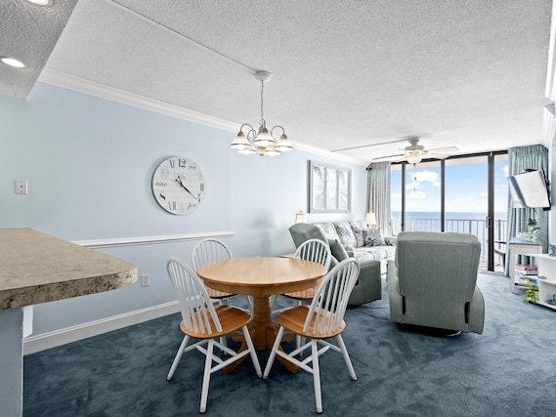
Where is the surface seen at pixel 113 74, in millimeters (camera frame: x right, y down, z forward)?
(-1402, -1143, 2565)

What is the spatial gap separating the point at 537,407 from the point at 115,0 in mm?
3419

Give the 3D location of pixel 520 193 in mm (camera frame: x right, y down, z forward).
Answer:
(3763, -227, 4605)

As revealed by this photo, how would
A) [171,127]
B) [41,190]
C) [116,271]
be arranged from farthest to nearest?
1. [171,127]
2. [41,190]
3. [116,271]

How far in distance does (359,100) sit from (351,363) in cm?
249

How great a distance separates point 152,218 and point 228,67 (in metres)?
1.75

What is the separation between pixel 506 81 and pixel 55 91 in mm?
3932

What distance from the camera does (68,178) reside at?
8.72 feet

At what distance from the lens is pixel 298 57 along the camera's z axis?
88.3 inches

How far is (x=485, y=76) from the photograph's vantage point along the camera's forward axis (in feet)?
8.28

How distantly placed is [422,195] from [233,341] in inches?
256

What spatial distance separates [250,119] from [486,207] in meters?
4.91

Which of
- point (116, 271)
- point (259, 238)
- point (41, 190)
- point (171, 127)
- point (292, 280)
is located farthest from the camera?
point (259, 238)

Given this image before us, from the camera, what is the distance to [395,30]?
1.91 metres

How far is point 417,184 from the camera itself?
6945 mm

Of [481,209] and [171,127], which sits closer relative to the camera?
[171,127]

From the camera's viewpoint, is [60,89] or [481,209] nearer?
[60,89]

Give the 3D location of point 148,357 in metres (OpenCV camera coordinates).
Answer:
(-1.03, 1.19, 2.38)

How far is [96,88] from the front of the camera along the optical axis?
2.77 meters

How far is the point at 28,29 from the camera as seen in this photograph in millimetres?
1506

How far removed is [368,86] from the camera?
9.11 feet

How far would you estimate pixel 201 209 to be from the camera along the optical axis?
3668 mm

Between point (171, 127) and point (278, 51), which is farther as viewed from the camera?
point (171, 127)
